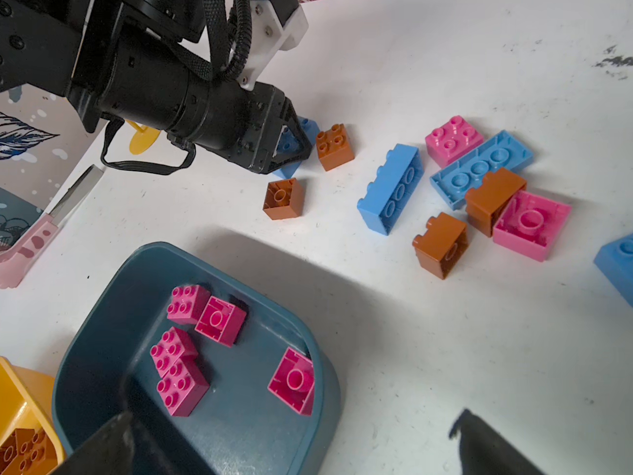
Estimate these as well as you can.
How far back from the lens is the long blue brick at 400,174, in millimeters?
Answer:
259
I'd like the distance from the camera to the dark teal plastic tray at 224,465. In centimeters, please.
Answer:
25.3
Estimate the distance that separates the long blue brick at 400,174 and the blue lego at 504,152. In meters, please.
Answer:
0.078
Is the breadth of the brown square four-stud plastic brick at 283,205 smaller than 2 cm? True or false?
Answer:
false
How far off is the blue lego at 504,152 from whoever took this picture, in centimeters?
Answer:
25.0
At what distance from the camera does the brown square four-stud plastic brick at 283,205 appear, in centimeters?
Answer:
32.6
